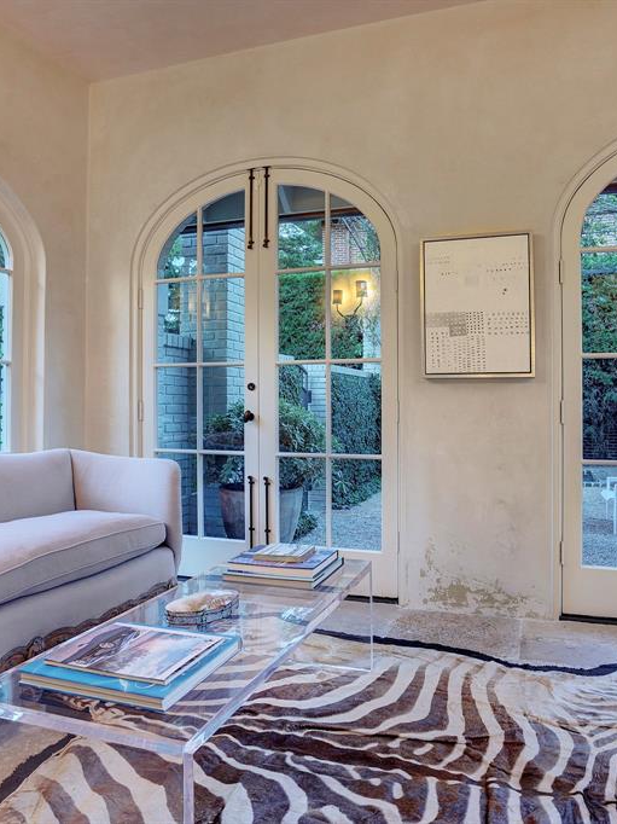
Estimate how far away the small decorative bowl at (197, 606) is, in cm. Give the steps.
Opposite edges: (164, 613), (238, 604)
Real span ≈ 20.8 cm
Apparent span = √((238 - 164)² + (613 - 604)²) = 75 px
Focal length ≈ 610 px
Depth = focal length · real span / apparent span = 610 · 20.8 / 75 = 169.2 cm
